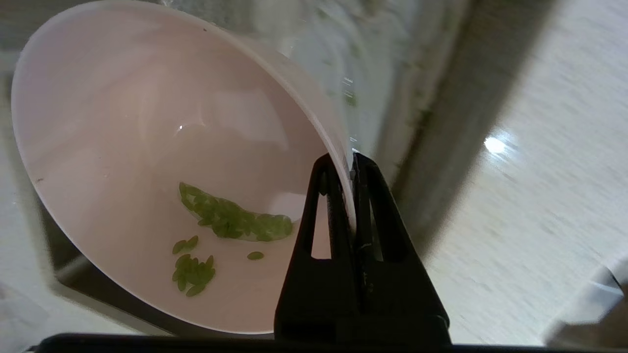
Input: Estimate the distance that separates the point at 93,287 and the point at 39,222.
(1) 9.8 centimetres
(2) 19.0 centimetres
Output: 1
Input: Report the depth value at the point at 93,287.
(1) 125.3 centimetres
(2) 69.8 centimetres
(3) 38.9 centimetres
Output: 3
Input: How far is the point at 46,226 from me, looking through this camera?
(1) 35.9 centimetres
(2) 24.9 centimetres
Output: 1
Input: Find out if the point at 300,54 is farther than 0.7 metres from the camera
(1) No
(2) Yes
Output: 1
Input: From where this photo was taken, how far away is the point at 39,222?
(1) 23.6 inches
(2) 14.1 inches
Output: 2
